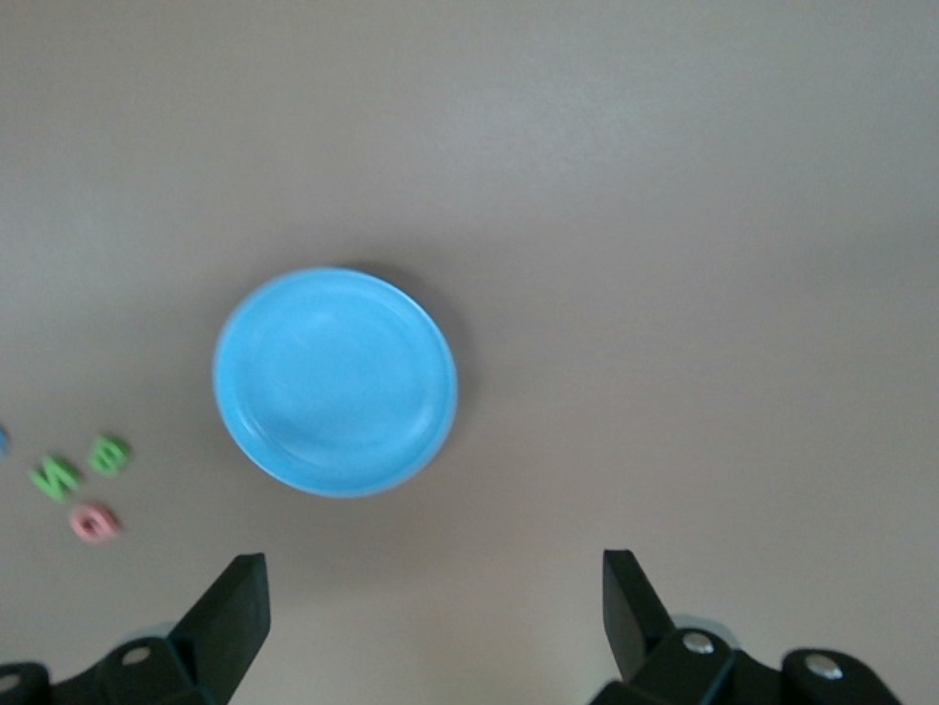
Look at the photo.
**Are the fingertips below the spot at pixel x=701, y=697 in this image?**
no

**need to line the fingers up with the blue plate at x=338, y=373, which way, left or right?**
left

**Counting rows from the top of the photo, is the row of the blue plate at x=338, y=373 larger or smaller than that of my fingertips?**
smaller

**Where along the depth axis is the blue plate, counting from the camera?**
48.8 cm

